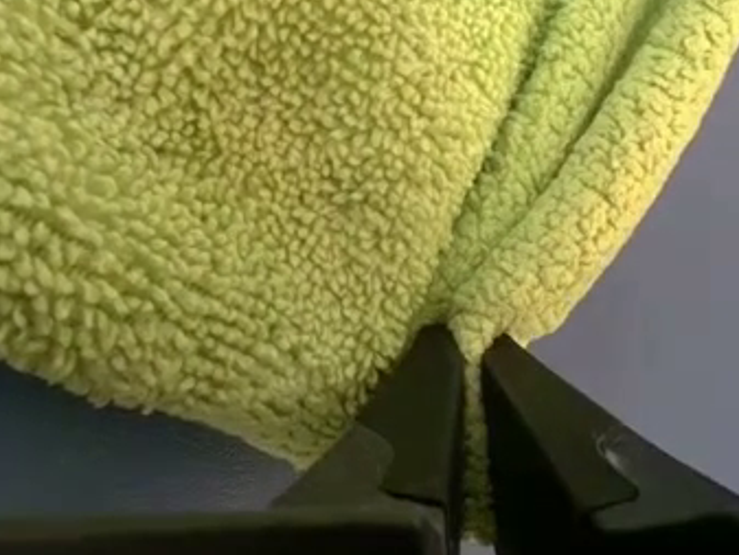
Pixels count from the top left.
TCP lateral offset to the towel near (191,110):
3.6 cm to the left.
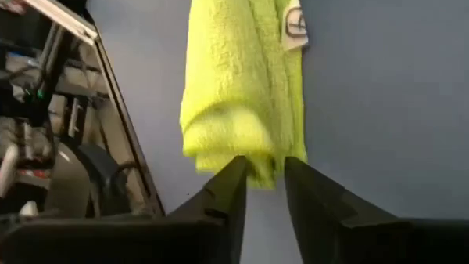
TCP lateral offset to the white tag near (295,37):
2.3 cm to the right.
